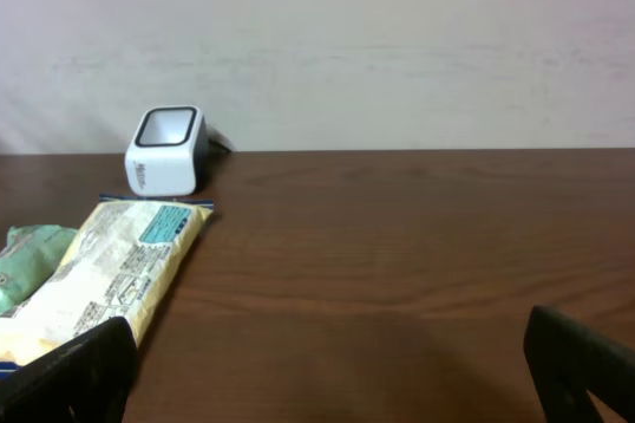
To help someone find the teal packet seen at x=4, y=277, should I tell them to look left of the long packet seen at x=109, y=281 in the image?
Answer:
yes
Which side of the teal packet seen at x=4, y=277, left or right as the camera sees it, would you poke so that it slides farther from the long packet seen at x=109, y=281?
Answer:
right
